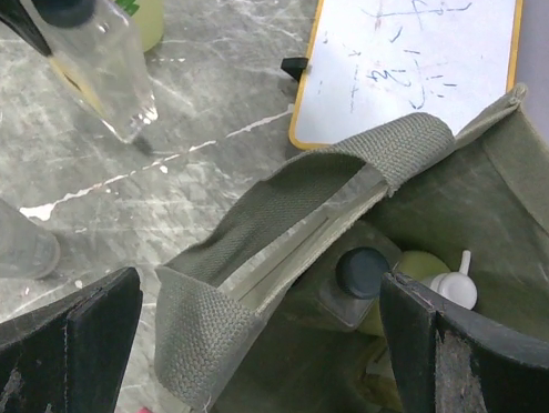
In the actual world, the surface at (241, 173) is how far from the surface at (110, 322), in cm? 36.1 cm
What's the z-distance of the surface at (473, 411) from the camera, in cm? 7.7 cm
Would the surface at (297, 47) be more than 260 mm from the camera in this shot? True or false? True
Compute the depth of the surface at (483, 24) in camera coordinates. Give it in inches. 16.8 in
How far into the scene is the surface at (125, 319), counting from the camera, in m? 0.135 m
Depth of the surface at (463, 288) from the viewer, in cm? 31.3 cm
